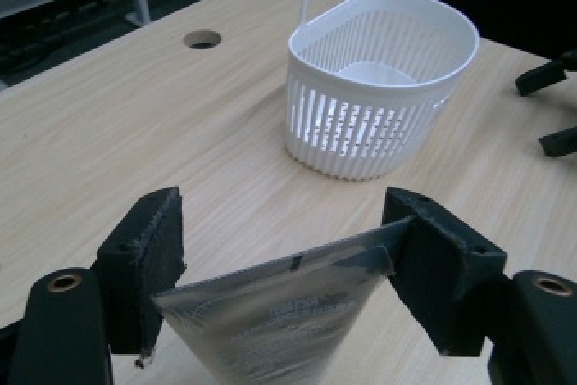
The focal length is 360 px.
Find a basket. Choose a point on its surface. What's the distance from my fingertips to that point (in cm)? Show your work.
Where the fingertips would meet: at (281, 212), depth ≈ 11.4 cm
Basket: at (382, 53), depth ≈ 35.8 cm
Ahead = object depth - fingertip depth = 35.8 - 11.4 = 24.4 cm
Right of the fingertips ≈ 12.4 cm
Down from the fingertips ≈ -14.4 cm
Distance = √(ahead² + right² + down²) = √(24.4² + 12.4² + (-14.4)²) = 30.9 cm
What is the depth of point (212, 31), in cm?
47.0
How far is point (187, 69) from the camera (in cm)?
41.1
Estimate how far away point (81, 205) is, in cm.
28.8
